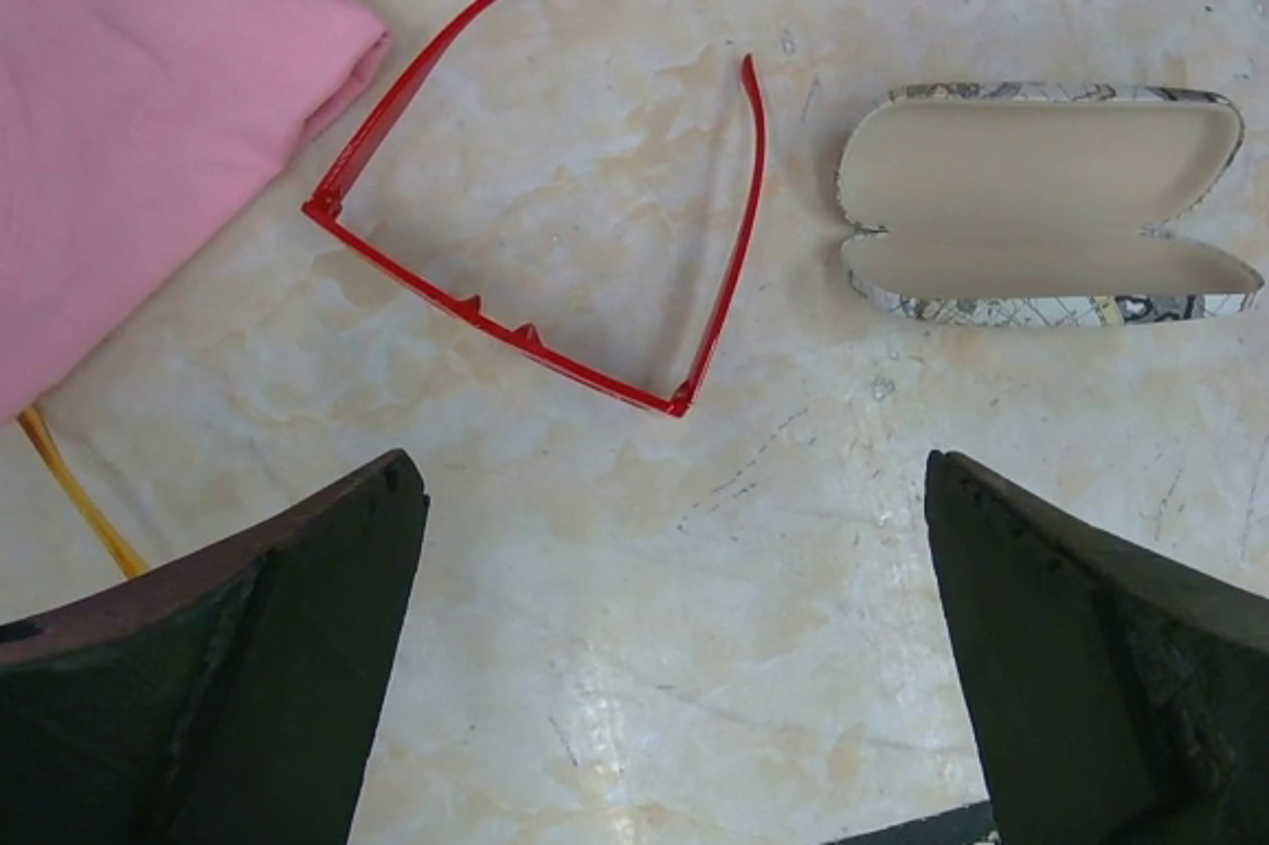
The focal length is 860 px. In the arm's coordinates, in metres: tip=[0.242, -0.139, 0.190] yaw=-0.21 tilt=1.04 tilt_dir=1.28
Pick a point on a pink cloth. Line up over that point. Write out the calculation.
Pink cloth: at (154, 47)
Going straight down, the gripper lands at: (621, 493)
Gap right in the picture ≈ -0.163 m
Gap up in the picture ≈ 0.151 m
Picture right, in the arm's axes = (cos(yaw), sin(yaw)) = (cos(-0.21), sin(-0.21)) = (0.978, -0.208)
Picture up, in the arm's axes = (-sin(yaw), cos(yaw)) = (0.208, 0.978)
Move = gap right × picture right + gap up × picture up = -0.163 × (0.978, -0.208) + 0.151 × (0.208, 0.978) = (-0.128, 0.182) m
Goal = tip + move = (0.242, -0.139) + (-0.128, 0.182) = (0.114, 0.043) m
Length of the move = √((-0.128)² + 0.182²) = 0.223 m
Lined up before the move (within 0.02 m)? 0.223 ≥ 0.02, so no
